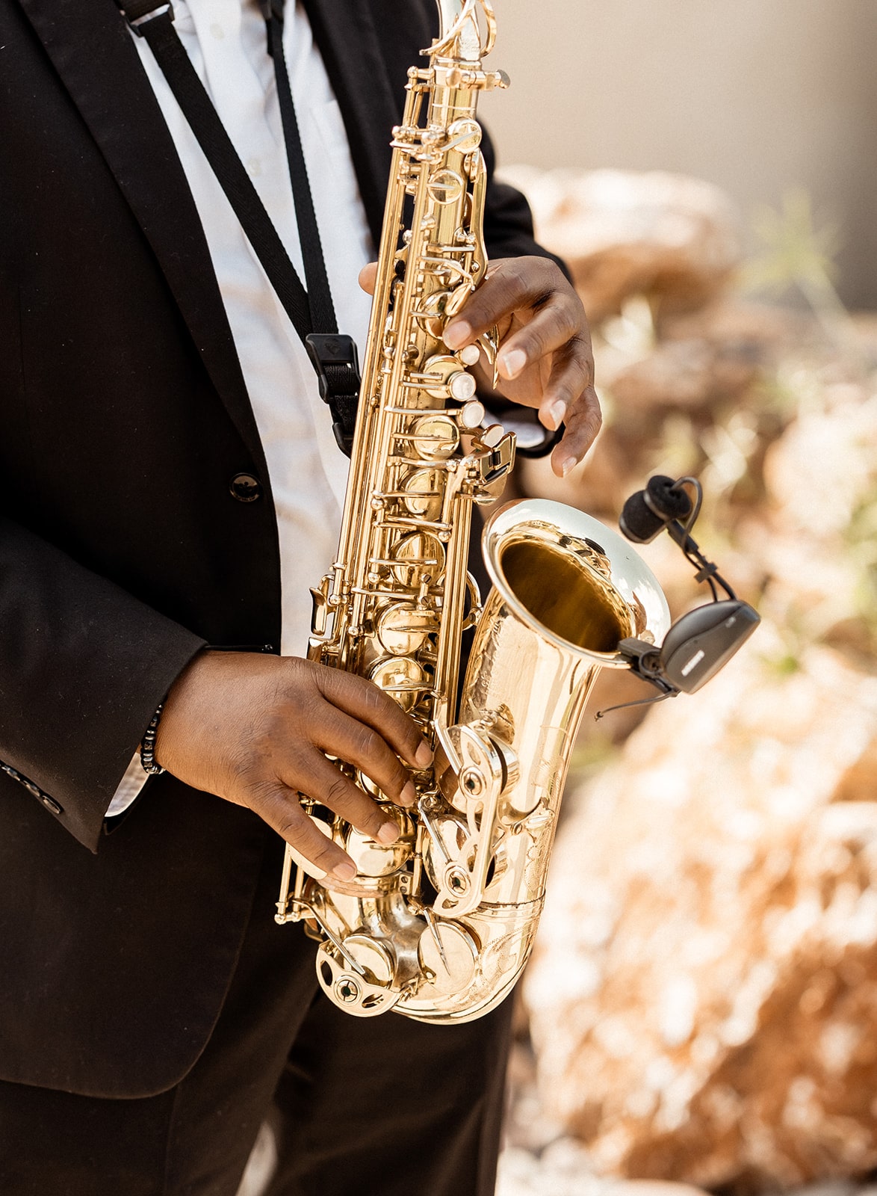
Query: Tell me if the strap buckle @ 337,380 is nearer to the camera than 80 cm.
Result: Nope.
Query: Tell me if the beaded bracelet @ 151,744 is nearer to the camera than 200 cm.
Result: Yep.
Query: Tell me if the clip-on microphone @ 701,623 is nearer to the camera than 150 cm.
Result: Yep.
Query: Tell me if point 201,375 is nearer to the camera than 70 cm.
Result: Nope.
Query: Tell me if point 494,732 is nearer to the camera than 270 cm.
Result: Yep.
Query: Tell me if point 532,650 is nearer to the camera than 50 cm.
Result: Nope.
